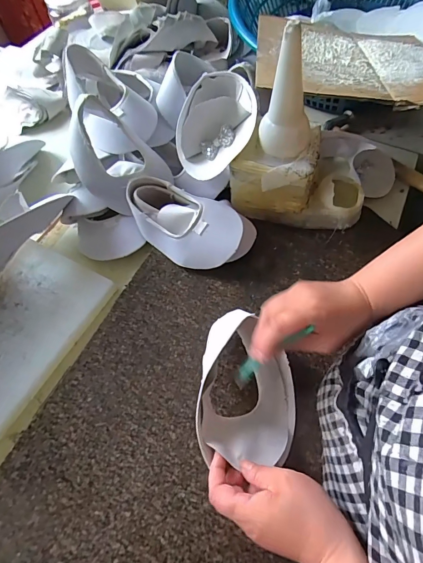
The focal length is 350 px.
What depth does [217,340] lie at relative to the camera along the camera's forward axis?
1.419 ft

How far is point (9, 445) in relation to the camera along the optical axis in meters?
0.455

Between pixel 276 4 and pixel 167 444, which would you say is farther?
pixel 276 4

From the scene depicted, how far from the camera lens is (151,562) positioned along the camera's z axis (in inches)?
14.99

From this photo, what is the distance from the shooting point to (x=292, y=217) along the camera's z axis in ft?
1.733

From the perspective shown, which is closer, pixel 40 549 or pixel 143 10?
pixel 40 549

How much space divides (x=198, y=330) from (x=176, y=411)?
0.106 meters

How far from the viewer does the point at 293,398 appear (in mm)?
428

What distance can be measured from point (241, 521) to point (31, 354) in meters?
0.333

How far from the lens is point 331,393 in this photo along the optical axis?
0.354 metres

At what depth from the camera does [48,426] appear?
0.448m

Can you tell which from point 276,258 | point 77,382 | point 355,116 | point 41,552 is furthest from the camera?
point 355,116

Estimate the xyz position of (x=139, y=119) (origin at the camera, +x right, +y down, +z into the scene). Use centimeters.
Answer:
(-11.2, -26.0, 55.2)

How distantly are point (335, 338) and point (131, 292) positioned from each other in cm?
30.1

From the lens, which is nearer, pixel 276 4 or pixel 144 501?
pixel 144 501

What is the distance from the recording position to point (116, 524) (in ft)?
1.306

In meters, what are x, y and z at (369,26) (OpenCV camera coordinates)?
(0.353, -0.572, 0.728)

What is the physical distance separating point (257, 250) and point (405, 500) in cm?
38.8

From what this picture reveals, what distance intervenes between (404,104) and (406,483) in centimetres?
48.0

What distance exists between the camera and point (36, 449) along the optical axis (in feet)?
1.432

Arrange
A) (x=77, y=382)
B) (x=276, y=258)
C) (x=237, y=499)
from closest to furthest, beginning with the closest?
1. (x=237, y=499)
2. (x=77, y=382)
3. (x=276, y=258)

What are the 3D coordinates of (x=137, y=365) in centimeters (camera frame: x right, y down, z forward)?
(-9.5, 10.8, 47.4)

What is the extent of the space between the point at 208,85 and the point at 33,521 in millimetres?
601
